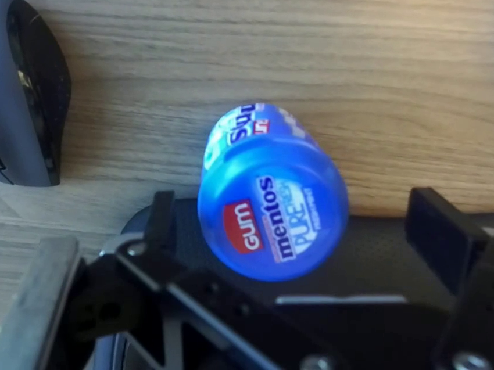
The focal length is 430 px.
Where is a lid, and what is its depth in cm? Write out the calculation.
Pixel: (273, 214)
Edge pixels: (203, 232), (345, 192)
Apparent span = √((345 − 203)² + (232 − 192)²) = 148 px
Real span ≈ 5.2 cm
Distance from the camera = focal length × real span / apparent span = 430 × 5.2 / 148 = 15.1 cm
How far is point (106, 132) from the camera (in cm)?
24.9
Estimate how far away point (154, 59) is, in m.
0.24
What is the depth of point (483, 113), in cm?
23.6
